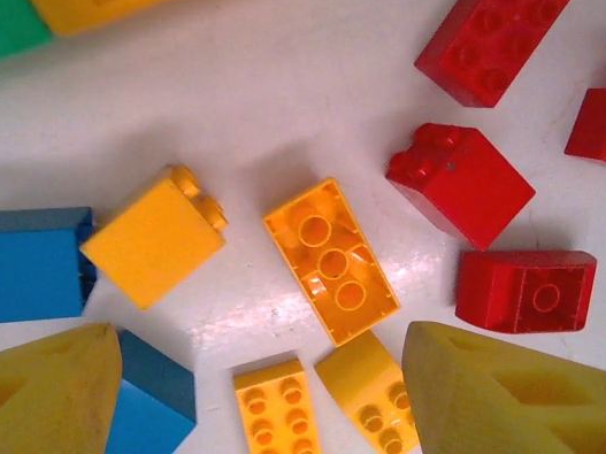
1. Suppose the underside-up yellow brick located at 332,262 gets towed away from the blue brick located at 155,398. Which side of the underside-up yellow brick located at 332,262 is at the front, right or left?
Right.
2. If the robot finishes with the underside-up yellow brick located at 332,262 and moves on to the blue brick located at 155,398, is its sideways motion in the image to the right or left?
Left.
